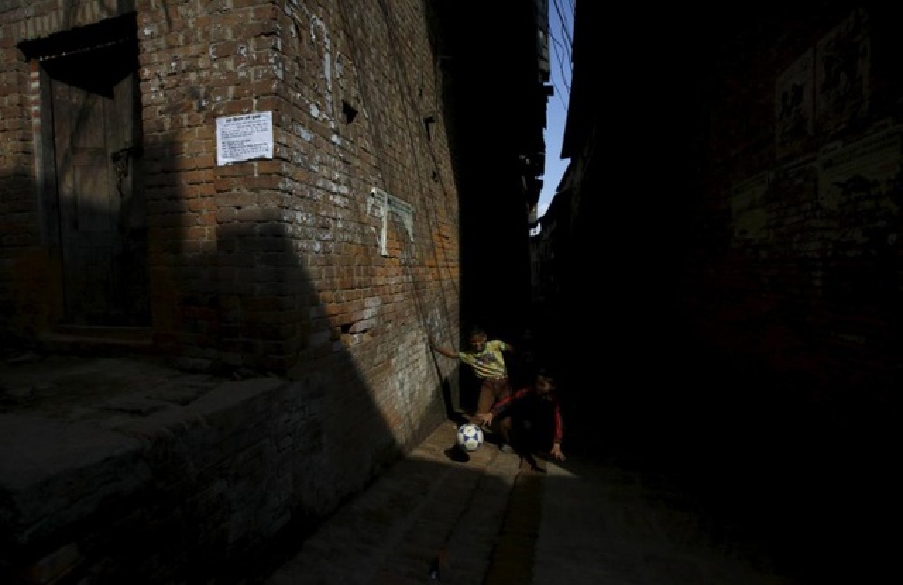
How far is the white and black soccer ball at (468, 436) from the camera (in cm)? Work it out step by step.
Edges: (470, 423), (470, 452)
Actual size ~ 34.0 cm
Size in the image = 452 - 423 = 29 px
Focal length ~ 440 px
Distance = focal length * actual size / size in the image = 440 * 34.0 / 29 = 515.9 cm
